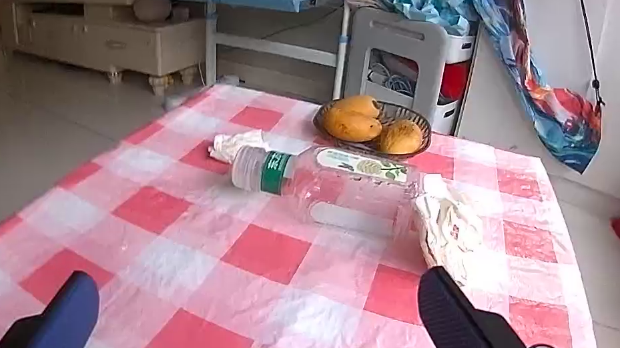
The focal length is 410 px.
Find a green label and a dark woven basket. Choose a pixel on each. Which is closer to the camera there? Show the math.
Green label: at (275, 164), depth ≈ 35.5 cm
Dark woven basket: at (319, 116), depth ≈ 52.1 cm
Depths: 35.5 < 52.1
Closer: green label
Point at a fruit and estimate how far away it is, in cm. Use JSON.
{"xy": [400, 137], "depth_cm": 45.5}
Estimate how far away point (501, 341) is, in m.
0.072
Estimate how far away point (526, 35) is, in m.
0.983
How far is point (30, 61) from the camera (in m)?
2.254
